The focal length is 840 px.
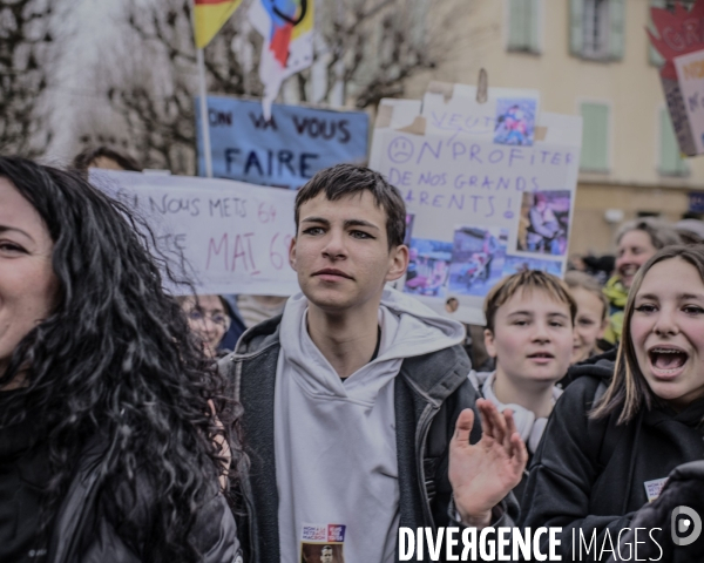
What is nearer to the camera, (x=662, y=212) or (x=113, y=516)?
(x=113, y=516)

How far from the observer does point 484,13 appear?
21625mm

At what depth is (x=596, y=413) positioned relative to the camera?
2354 millimetres

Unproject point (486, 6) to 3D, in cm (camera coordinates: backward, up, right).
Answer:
(-2166, 711, 347)

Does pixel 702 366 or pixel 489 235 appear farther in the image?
pixel 489 235

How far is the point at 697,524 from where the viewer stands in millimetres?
1438

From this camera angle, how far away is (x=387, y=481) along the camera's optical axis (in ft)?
7.68

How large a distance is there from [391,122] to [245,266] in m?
1.03

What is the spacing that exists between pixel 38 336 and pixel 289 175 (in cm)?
366

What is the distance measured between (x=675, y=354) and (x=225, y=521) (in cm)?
133

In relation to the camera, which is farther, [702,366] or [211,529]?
[702,366]

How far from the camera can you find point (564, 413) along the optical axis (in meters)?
2.44

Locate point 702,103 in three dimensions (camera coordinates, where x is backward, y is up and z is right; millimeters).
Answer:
(-4594, 975, 1920)

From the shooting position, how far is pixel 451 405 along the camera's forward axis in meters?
2.43

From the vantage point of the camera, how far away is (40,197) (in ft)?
5.70

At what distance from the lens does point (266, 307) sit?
4820 millimetres

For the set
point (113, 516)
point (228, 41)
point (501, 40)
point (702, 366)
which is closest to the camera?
point (113, 516)

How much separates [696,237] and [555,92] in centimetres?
1985

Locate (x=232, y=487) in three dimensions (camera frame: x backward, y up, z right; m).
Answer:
(-2.28, -0.56, -0.32)

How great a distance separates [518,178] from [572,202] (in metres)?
0.28

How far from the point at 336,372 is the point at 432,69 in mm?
17471

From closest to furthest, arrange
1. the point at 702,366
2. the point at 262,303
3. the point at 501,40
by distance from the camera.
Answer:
1. the point at 702,366
2. the point at 262,303
3. the point at 501,40

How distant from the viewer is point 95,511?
1.60 m
